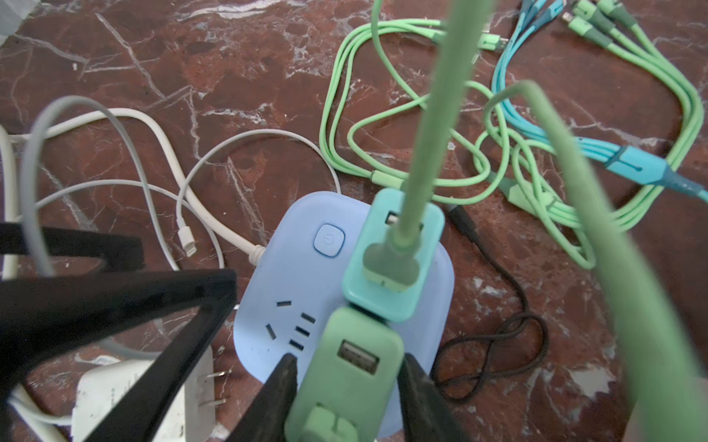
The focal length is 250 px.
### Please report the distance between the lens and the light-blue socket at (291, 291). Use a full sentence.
The distance from the camera to the light-blue socket at (291, 291) is 5.1 in.

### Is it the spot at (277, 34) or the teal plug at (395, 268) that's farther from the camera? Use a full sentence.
Comparing how far the spot at (277, 34) and the teal plug at (395, 268) are from the camera, the farther is the spot at (277, 34).

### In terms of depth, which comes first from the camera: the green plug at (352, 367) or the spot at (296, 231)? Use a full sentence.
Comparing the green plug at (352, 367) and the spot at (296, 231), the smaller distance from the camera belongs to the green plug at (352, 367).

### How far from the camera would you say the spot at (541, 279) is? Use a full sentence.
The spot at (541, 279) has a depth from the camera of 5.9 in.

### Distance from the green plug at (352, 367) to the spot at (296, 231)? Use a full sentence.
Measured in 3D, the distance from the spot at (296, 231) to the green plug at (352, 367) is 3.0 in.

